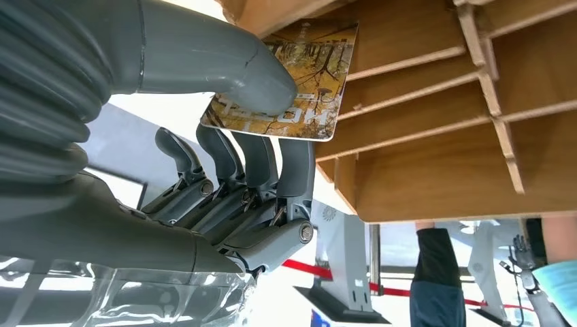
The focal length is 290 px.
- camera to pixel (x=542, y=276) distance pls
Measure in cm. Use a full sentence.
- The camera is separated from pixel (x=542, y=276) by 69.0 cm.
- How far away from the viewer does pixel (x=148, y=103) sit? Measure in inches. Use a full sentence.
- Pixel (x=148, y=103) has a depth from the camera of 12.0 in.
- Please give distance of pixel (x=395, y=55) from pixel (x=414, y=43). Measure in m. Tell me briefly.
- Straight-line distance, pixel (x=395, y=55) to pixel (x=414, y=43): 0.008 m.
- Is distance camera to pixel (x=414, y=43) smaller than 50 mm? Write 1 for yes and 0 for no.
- 0
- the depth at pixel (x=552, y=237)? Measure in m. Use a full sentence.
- In this image, the depth of pixel (x=552, y=237) is roughly 0.697 m.
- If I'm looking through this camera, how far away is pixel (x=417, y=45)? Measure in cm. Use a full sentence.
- The z-distance from the camera to pixel (x=417, y=45) is 11.7 cm.
